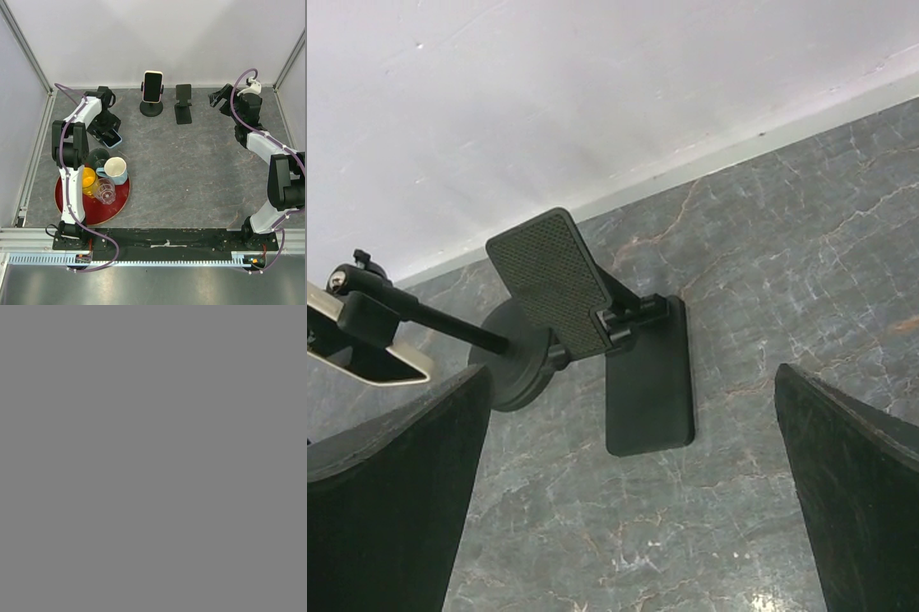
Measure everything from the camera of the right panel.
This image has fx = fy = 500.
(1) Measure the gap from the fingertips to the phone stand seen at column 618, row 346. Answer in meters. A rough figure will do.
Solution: approx. 0.16 m
